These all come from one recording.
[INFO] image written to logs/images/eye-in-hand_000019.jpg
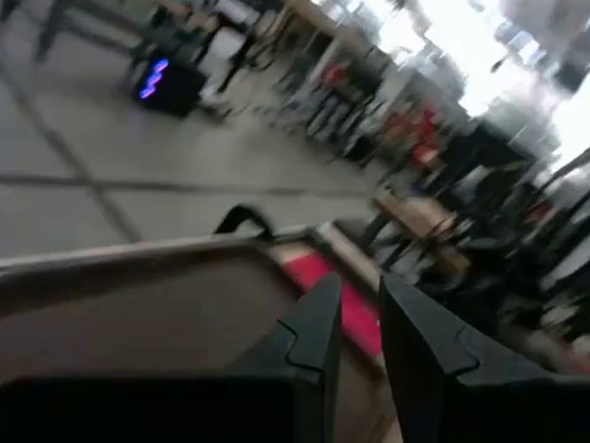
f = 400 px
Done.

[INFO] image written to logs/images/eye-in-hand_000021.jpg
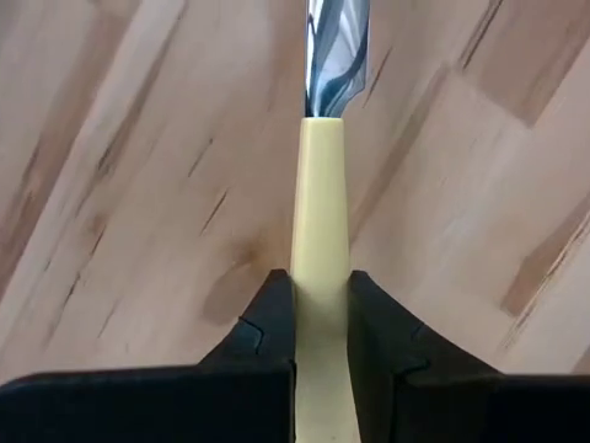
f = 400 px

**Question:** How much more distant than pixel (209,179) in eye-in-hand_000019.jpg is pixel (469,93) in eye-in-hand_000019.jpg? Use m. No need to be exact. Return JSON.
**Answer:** {"result_m": 1.8}

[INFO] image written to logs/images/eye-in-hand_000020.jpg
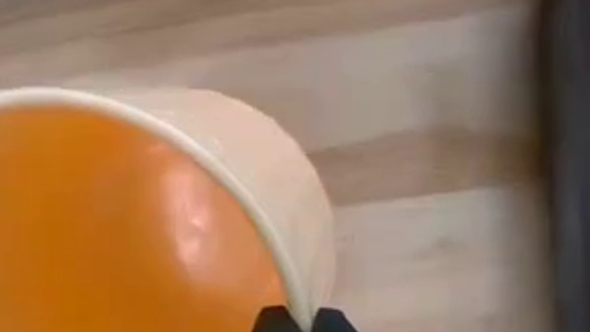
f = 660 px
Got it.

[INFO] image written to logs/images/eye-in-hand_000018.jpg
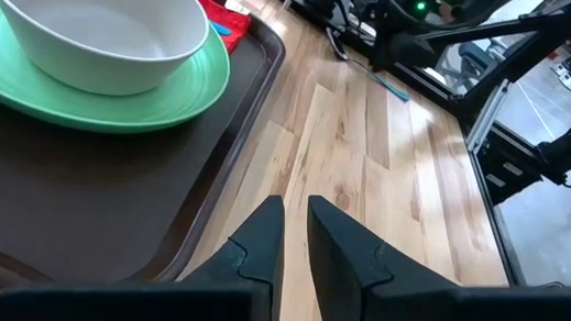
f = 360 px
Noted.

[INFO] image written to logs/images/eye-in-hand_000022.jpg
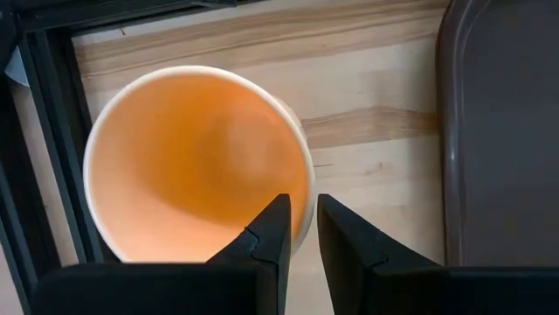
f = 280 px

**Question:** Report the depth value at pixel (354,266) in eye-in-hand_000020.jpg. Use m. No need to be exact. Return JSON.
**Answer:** {"result_m": 0.2}

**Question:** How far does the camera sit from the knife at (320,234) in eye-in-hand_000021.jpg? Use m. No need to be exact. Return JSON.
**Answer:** {"result_m": 0.1}

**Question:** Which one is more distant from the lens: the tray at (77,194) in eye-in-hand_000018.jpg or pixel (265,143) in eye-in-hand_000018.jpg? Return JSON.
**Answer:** {"result": "pixel (265,143) in eye-in-hand_000018.jpg"}

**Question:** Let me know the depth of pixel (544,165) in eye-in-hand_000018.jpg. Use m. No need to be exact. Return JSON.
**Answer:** {"result_m": 0.8}

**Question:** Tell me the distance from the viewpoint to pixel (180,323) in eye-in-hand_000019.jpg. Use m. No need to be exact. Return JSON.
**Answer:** {"result_m": 0.5}

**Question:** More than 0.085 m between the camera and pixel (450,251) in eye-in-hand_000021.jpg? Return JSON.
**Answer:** {"result": true}

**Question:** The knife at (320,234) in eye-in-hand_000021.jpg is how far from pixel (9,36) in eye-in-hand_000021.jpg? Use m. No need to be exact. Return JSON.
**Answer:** {"result_m": 0.1}

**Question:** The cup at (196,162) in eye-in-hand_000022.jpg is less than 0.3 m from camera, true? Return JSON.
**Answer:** {"result": true}

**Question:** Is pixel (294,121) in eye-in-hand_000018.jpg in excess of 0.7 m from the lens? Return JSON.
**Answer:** {"result": false}

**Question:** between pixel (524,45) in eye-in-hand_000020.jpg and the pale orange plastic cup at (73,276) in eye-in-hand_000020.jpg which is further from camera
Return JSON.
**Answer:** {"result": "pixel (524,45) in eye-in-hand_000020.jpg"}

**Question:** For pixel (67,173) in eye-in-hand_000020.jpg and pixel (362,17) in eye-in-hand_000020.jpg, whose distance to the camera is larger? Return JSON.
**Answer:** {"result": "pixel (362,17) in eye-in-hand_000020.jpg"}

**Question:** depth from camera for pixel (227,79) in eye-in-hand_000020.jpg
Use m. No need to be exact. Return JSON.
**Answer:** {"result_m": 0.2}

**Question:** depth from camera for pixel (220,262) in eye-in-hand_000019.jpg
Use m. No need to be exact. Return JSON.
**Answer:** {"result_m": 0.6}

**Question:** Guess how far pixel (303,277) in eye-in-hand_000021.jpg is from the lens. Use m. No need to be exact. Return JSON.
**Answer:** {"result_m": 0.1}

